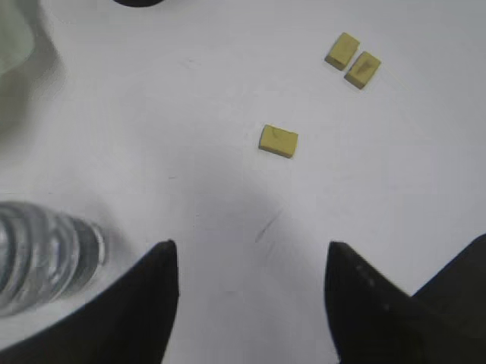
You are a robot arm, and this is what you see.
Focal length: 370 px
Query: If this image were projected onto a thin screen and watched from behind the screen, would the bottle at (53, 252) appear to the right or left of the yellow eraser at (277, 140)?
Result: Right.
Query: If crop_x is updated from the bottle at (53, 252)'s center x to the yellow eraser at (277, 140)'s center x, does the crop move toward the left or right?
Result: Right.
